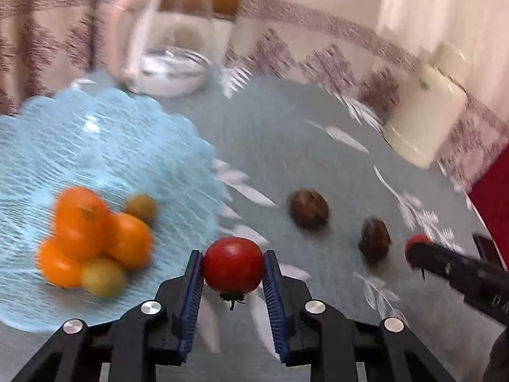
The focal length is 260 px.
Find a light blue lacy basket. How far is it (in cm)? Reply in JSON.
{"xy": [21, 153], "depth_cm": 18.2}
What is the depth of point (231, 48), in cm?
50.2
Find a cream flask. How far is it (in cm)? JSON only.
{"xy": [429, 119], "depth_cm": 36.1}
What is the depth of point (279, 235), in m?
0.229
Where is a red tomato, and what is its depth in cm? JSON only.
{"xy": [232, 264], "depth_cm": 10.8}
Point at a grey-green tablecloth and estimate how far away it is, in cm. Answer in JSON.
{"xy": [276, 145], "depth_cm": 32.8}
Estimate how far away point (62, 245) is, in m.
0.122
